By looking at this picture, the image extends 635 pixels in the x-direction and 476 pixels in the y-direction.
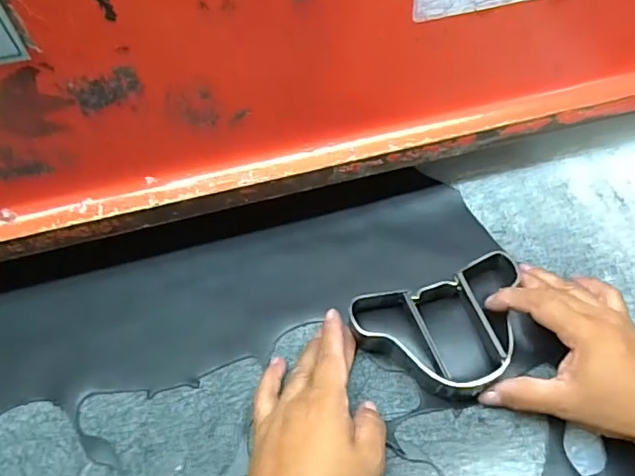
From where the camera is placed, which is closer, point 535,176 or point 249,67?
point 249,67

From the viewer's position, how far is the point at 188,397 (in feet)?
1.334

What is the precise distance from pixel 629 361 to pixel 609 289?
3.57 inches

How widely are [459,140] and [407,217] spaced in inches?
3.35

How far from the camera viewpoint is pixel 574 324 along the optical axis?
0.356 metres

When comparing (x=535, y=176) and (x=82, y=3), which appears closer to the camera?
(x=82, y=3)

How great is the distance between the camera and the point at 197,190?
0.433 metres

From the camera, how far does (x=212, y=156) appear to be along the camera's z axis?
1.413 feet

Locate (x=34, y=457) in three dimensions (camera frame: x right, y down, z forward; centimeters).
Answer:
(-19.9, 15.5, 39.2)

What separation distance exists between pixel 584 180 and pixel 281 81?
0.310 metres

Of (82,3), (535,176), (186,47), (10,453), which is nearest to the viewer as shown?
(82,3)

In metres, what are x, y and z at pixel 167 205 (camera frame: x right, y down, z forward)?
(-0.118, -0.026, 0.432)

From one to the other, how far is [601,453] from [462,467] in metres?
0.098

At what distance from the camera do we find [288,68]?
0.385m

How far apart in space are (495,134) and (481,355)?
19.4 cm

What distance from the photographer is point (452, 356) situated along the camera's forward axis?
0.399 metres

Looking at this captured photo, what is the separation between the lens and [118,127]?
0.392 meters

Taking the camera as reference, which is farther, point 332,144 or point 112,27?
point 332,144

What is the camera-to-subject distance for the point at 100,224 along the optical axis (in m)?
0.429

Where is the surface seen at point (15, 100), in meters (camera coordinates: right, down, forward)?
(-0.190, -0.087, 0.352)

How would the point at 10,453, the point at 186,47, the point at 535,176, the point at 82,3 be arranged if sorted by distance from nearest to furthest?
the point at 82,3, the point at 186,47, the point at 10,453, the point at 535,176

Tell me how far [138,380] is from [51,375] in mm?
68

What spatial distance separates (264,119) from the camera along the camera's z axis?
41.4 cm
